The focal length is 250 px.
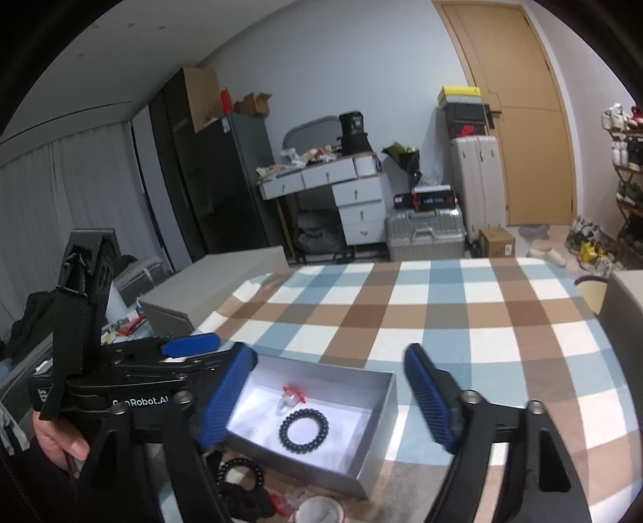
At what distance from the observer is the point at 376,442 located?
143 millimetres

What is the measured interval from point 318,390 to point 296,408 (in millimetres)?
37

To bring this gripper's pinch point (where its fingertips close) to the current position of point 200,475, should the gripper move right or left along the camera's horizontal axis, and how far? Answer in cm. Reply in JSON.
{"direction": "left", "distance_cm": 3.3}

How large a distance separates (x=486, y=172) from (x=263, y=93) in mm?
1969

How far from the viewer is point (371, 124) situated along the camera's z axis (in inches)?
67.45

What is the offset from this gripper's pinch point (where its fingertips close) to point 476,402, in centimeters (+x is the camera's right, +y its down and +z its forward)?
(4.9, 0.5, -6.3)

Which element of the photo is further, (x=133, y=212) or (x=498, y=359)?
(x=133, y=212)

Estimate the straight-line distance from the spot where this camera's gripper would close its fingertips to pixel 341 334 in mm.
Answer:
230

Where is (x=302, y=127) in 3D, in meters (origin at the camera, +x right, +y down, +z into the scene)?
(-0.229, -1.323, 1.858)

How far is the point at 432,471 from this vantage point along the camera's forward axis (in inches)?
5.70

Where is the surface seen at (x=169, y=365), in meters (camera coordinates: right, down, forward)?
(-0.096, 0.052, 0.121)

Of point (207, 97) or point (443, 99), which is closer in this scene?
point (443, 99)

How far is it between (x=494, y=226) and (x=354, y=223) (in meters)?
0.976

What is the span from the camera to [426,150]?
1.662m

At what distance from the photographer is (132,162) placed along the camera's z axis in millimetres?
2195

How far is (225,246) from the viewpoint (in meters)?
2.316

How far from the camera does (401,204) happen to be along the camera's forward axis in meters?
1.431

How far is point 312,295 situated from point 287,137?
199.1 cm

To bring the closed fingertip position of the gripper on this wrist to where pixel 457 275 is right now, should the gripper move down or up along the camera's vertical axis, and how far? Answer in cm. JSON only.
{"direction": "up", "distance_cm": 4.4}

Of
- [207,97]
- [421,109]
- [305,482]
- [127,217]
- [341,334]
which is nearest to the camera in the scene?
[305,482]

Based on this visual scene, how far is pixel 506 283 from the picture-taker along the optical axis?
1.128 feet

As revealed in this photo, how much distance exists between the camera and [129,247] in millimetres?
2414

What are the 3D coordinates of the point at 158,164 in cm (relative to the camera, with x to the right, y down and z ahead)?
(-199.8, -134.9, 217.4)

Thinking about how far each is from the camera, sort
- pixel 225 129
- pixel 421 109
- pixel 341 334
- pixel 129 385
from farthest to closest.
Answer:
pixel 225 129 → pixel 421 109 → pixel 341 334 → pixel 129 385

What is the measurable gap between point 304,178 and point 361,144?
1.557ft

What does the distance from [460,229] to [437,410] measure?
4.547 feet

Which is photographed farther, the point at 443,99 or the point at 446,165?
the point at 446,165
